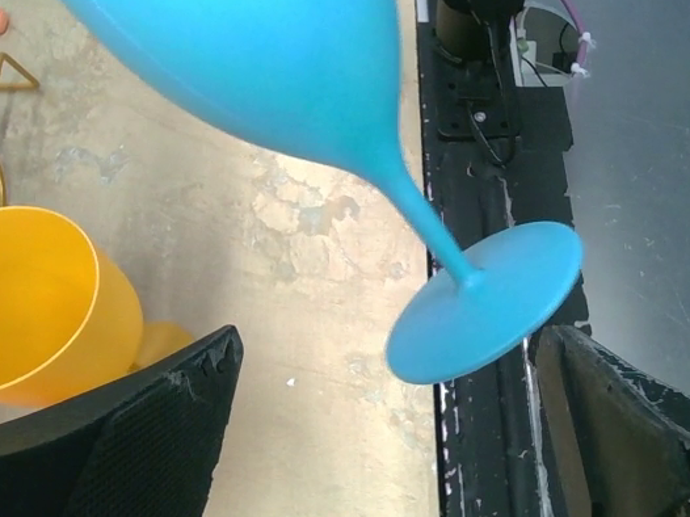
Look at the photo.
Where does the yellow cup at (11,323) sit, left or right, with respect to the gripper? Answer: left
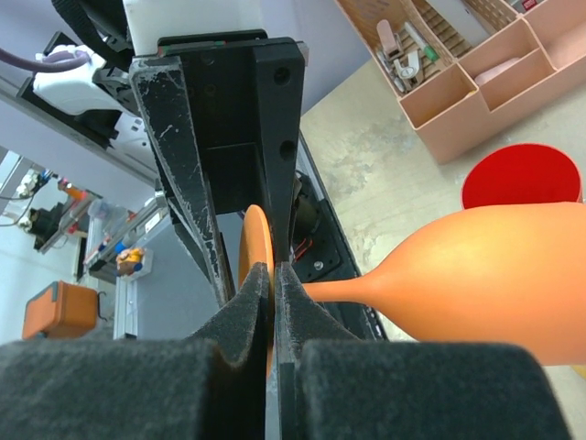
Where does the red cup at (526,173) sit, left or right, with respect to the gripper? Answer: right
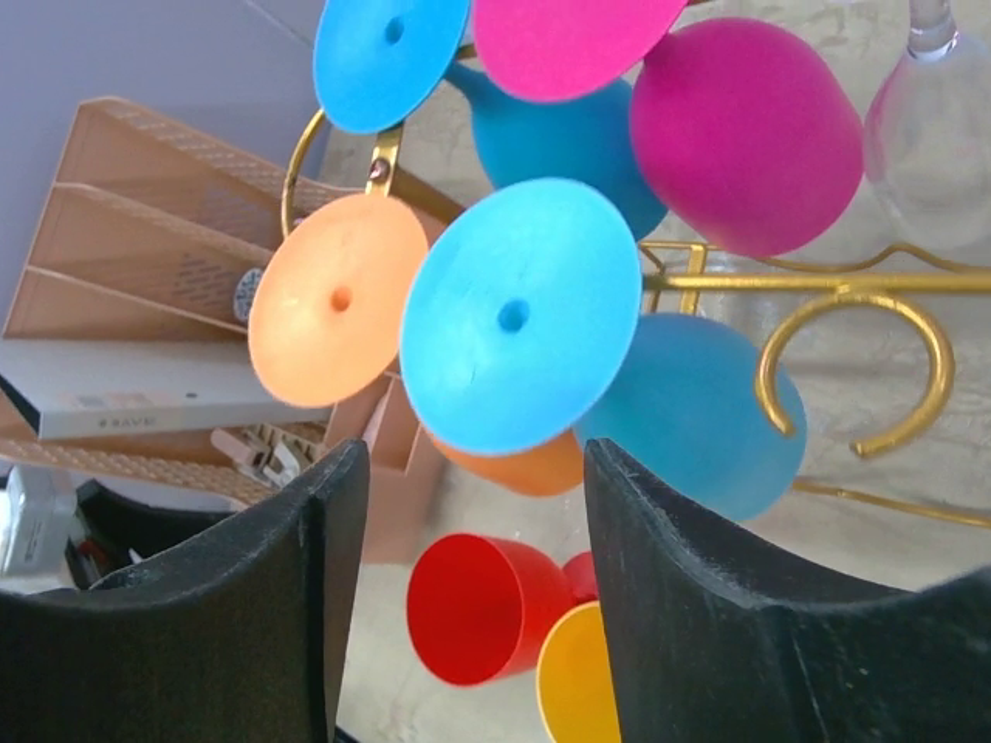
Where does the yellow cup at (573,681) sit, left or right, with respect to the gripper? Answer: right
